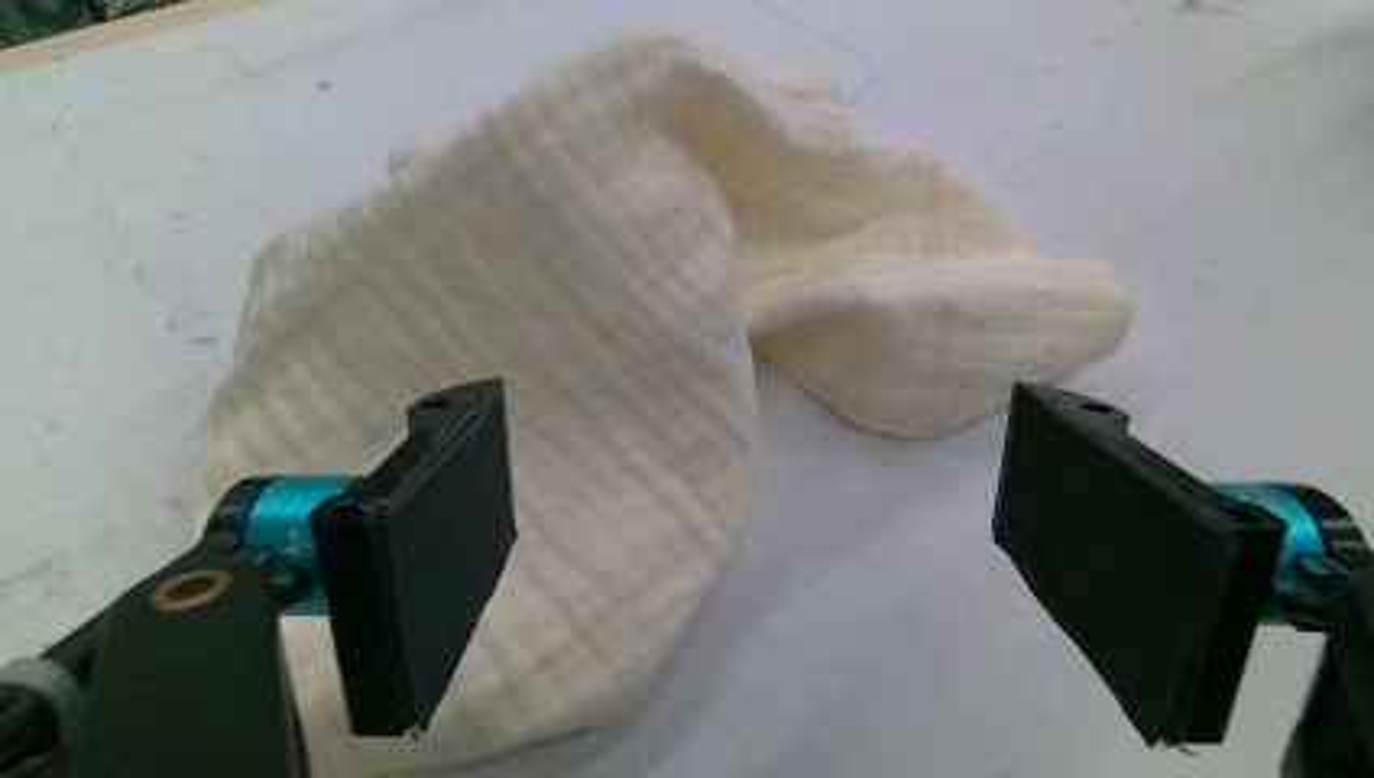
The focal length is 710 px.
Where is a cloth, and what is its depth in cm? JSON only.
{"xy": [659, 228], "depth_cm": 14.5}
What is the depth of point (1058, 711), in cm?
14.5
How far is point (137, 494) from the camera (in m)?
0.175
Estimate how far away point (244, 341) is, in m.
0.152
